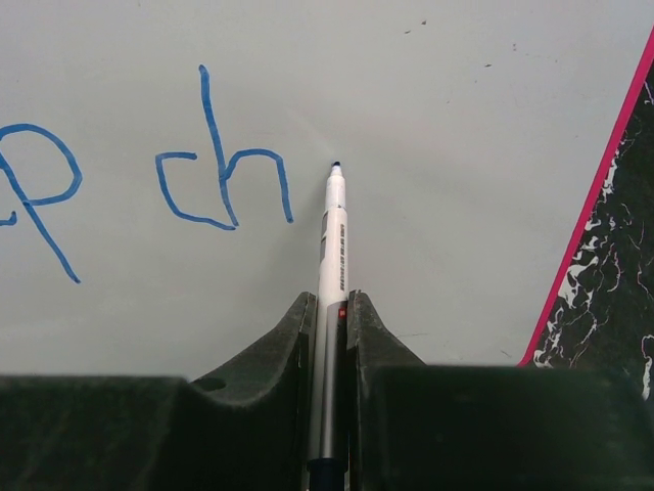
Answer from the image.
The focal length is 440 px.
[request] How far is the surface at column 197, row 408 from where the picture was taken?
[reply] The surface at column 197, row 408 is at a depth of 4.3 cm.
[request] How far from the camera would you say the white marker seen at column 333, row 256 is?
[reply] The depth at the white marker seen at column 333, row 256 is 15.4 cm.
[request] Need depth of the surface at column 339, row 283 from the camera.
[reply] The camera sees the surface at column 339, row 283 at a depth of 14.6 cm.
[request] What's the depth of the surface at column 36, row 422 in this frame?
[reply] Measured from the camera, the surface at column 36, row 422 is 3.4 cm away.
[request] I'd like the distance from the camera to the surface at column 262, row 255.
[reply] The depth of the surface at column 262, row 255 is 22.4 cm.
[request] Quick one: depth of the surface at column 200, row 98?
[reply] The camera sees the surface at column 200, row 98 at a depth of 17.1 cm.
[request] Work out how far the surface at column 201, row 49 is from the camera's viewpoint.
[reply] The depth of the surface at column 201, row 49 is 16.0 cm.
